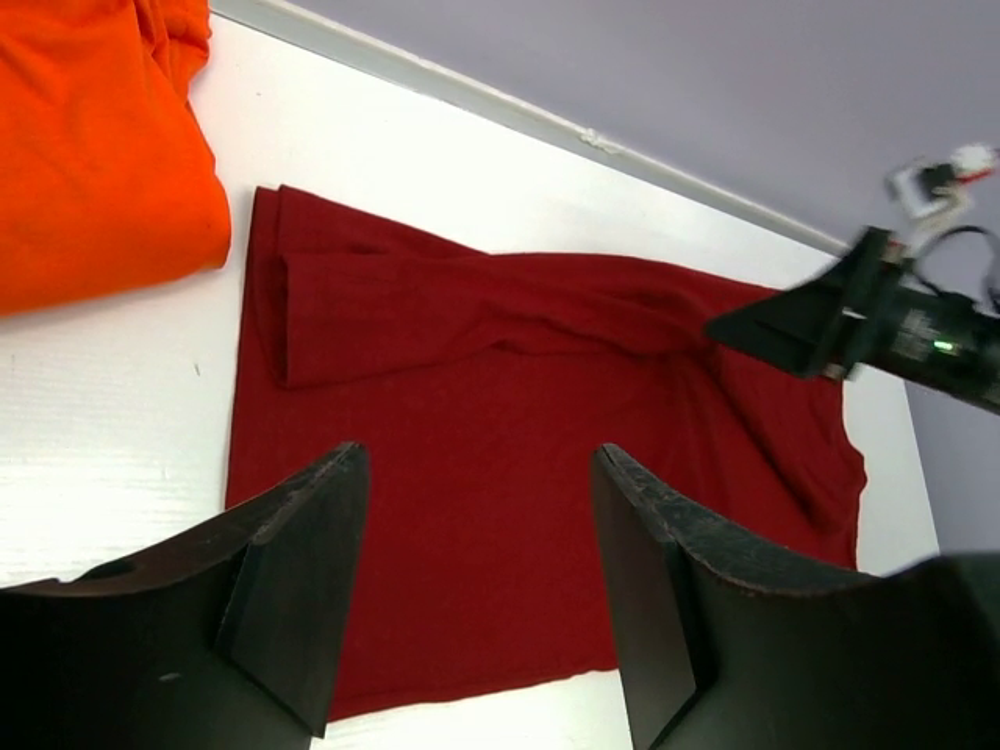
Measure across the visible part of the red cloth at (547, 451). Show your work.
Actual size ≈ 32.0 cm
Edges: (525, 684), (567, 255)
Size in the image = √((567 − 525)² + (684 − 255)²) = 431 px
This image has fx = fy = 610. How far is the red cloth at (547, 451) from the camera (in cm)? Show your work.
Distance from the camera = focal length × actual size ÷ size in the image = 610 × 32.0 ÷ 431 = 45.3 cm
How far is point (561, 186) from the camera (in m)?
0.533
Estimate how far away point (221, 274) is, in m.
0.360
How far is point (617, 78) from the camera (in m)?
0.524
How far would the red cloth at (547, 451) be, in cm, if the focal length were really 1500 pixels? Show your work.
Distance from the camera = focal length × actual size ÷ size in the image = 1500 × 32.0 ÷ 431 = 111.4 cm
